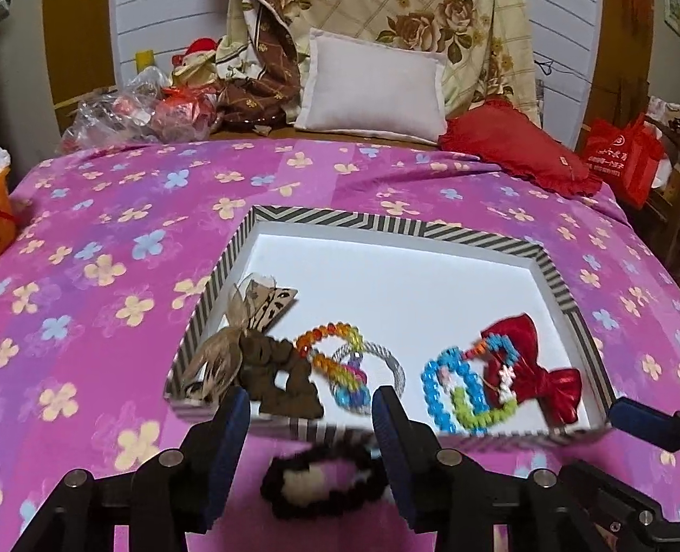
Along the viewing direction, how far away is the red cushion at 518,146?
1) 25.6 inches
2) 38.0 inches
1)

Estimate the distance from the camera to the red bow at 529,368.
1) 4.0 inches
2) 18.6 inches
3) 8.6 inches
3)

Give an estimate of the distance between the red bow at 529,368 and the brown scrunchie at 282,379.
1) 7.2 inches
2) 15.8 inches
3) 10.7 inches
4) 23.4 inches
1)

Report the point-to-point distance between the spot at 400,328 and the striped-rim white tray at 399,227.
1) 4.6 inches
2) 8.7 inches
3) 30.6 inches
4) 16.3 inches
1)

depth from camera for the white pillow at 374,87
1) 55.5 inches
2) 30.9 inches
2)

